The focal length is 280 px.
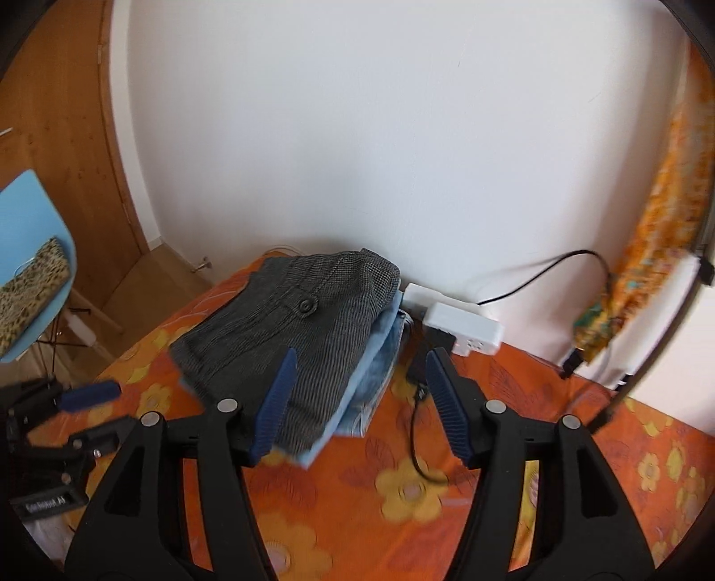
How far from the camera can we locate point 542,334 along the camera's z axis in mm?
310

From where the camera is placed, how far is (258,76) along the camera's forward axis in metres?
0.337

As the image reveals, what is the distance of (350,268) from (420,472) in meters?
0.237

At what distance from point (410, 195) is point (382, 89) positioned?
137 millimetres

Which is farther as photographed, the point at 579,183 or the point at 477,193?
the point at 477,193

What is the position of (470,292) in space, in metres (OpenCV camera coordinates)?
(0.146, 0.012, 0.345)

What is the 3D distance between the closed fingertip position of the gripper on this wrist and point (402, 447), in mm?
183

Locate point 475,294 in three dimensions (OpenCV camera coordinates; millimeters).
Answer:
(152, 15, 343)

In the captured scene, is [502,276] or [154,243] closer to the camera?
[502,276]

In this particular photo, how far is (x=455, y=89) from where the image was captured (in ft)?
0.723

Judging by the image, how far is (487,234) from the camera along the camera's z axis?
0.292m

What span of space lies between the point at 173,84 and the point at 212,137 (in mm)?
298

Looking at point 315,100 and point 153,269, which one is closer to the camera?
point 315,100

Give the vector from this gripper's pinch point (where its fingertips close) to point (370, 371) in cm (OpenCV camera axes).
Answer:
(1.1, 6.3, 17.1)

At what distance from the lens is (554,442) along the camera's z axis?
0.057 m

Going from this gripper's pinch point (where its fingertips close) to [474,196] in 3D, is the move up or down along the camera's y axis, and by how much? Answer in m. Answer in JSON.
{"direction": "up", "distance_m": 0.132}

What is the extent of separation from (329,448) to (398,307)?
0.643ft

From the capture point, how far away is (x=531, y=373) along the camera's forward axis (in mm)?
305

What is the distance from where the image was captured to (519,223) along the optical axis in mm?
263

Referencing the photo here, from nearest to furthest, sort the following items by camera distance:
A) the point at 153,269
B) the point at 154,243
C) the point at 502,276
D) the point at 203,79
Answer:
the point at 502,276, the point at 203,79, the point at 153,269, the point at 154,243

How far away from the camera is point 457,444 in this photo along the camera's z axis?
7.2cm

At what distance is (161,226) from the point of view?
1171mm

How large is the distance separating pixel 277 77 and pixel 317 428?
45.9 centimetres

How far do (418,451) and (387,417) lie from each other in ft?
0.174

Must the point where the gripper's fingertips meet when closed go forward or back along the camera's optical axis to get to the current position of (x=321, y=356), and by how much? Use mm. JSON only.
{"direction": "forward", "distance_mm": 111}

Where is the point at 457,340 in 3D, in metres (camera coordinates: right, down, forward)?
(0.114, 0.067, 0.305)

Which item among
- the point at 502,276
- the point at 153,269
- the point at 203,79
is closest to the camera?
the point at 502,276
